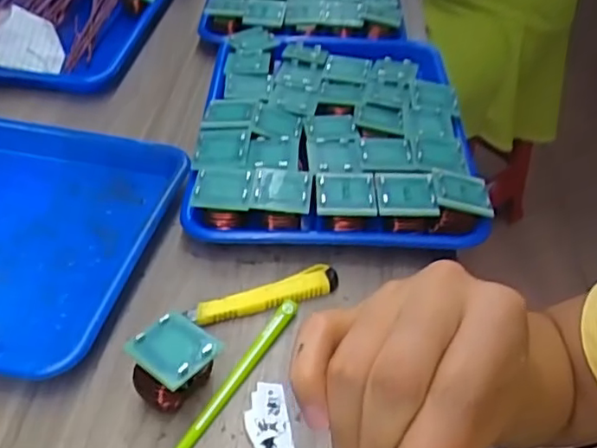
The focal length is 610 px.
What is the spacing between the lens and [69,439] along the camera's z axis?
1.245 ft

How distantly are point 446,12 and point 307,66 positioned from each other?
0.71 metres

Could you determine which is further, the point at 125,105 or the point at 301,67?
the point at 125,105

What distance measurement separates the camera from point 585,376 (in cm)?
37.6

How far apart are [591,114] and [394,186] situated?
1.33 metres

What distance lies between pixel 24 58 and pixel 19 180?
0.566 ft

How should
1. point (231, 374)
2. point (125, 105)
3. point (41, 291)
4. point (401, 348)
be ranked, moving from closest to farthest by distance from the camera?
1. point (401, 348)
2. point (231, 374)
3. point (41, 291)
4. point (125, 105)

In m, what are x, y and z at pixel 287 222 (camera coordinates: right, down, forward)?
(-0.008, -0.001, 0.479)

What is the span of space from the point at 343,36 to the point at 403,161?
26.8cm

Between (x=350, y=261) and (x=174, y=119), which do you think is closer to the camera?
(x=350, y=261)

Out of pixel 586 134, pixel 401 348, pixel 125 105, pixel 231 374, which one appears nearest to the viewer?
pixel 401 348

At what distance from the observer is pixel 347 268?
19.49 inches

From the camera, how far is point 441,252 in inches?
19.42

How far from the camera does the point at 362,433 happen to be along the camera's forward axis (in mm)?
174

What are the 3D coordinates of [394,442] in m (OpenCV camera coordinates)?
(0.027, 0.061, 0.170)

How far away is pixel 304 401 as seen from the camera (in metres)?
0.18

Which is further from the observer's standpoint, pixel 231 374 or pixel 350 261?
pixel 350 261

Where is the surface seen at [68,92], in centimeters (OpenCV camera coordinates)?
(-25.4, -14.5, 67.6)

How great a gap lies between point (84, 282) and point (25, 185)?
153mm

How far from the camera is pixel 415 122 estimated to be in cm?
55.8

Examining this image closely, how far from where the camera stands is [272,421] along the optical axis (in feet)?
1.27

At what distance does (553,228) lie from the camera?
1.68 meters

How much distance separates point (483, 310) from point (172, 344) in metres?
0.24
